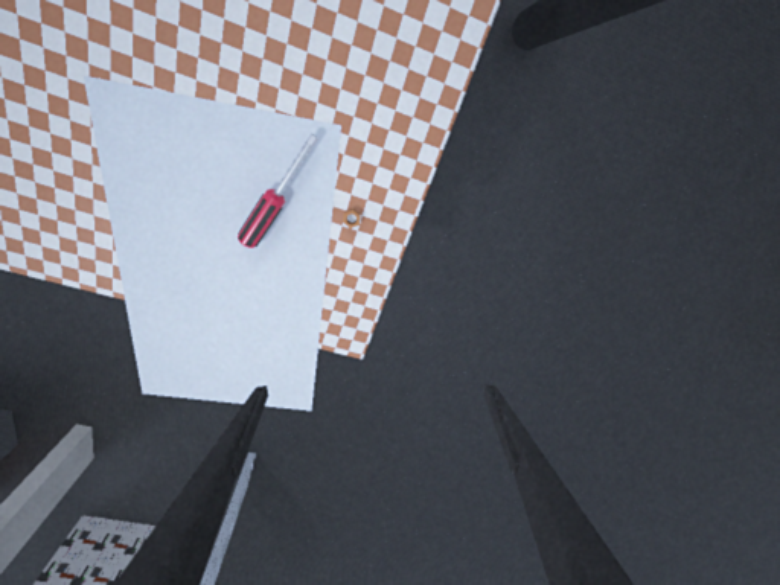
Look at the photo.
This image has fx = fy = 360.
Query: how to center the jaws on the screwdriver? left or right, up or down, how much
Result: Left 11.7 centimeters / up 1.3 centimeters
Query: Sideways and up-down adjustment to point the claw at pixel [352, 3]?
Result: Left 2.1 centimeters / up 19.2 centimeters
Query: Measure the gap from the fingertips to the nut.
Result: 29.5 centimeters
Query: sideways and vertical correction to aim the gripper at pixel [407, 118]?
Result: Right 3.3 centimeters / up 9.6 centimeters
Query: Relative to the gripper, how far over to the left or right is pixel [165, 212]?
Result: Left 24.9 centimeters
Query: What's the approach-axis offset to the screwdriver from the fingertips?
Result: 27.7 centimeters
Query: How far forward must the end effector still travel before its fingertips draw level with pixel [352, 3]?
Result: 30.4 centimeters
